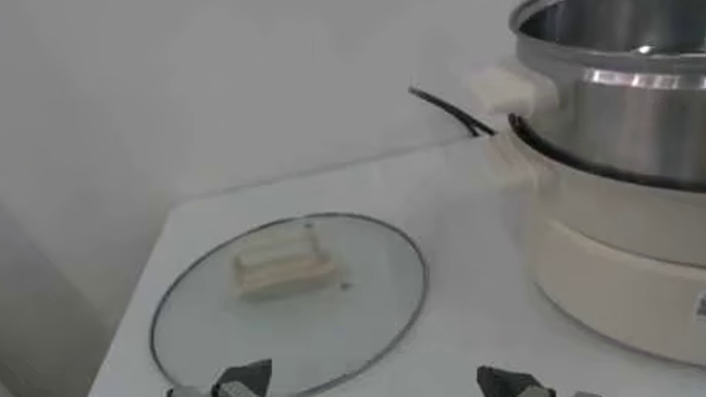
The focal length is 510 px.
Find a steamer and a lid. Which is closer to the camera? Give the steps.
Steamer: pixel (686, 150), depth ≈ 26.8 cm
Lid: pixel (288, 301), depth ≈ 48.2 cm
Comparison: 26.8 < 48.2
Answer: steamer
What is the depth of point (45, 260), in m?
0.754
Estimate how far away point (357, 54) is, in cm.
62.6
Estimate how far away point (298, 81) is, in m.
0.640
